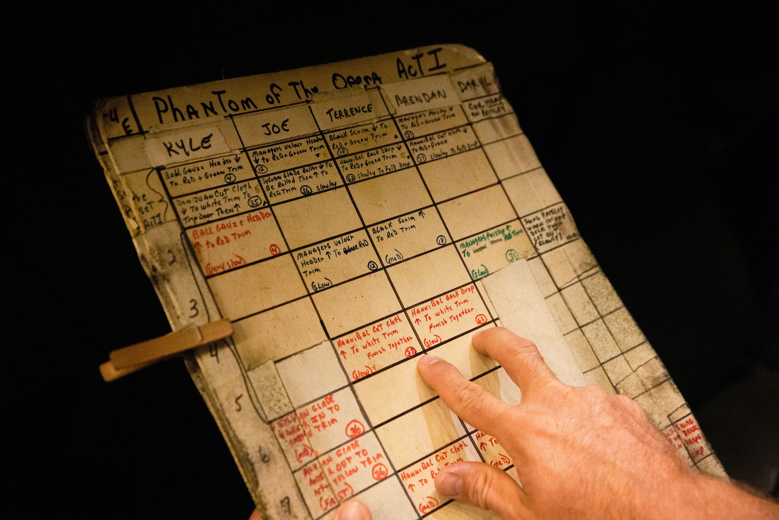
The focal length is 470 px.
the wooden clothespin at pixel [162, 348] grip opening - 0.5 inches
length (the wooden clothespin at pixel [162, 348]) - 3.1 inches
